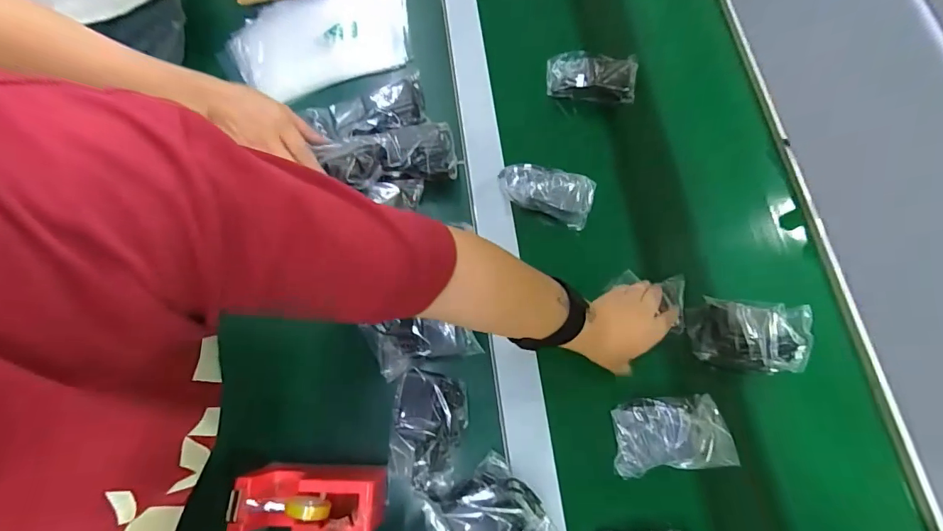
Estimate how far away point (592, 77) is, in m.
0.61
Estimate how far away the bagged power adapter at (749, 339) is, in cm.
51.7
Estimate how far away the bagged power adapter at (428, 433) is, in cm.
44.6
